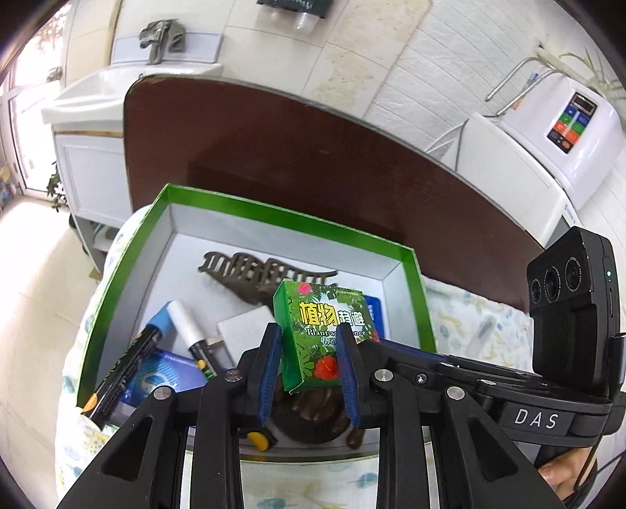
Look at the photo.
Query: Guess how far the point at [259, 240] is from the lens.
Result: 24.2 cm.
Query: Guess how far the tray seen at [274, 213] is from the lens.
Result: 21.5 cm.
Query: Guess how far the box seen at [329, 313] is from the lens.
Result: 13.6 cm.
Query: Guess how far the point at [315, 234] is from the lens.
Result: 23.6 cm.
Query: Guess how far the point at [219, 298] is from the lens.
Result: 21.1 cm.
Query: Guess how far the point at [252, 249] is from the lens.
Result: 25.3 cm.
Query: The point at [163, 278] — depth?
Result: 19.9 cm.
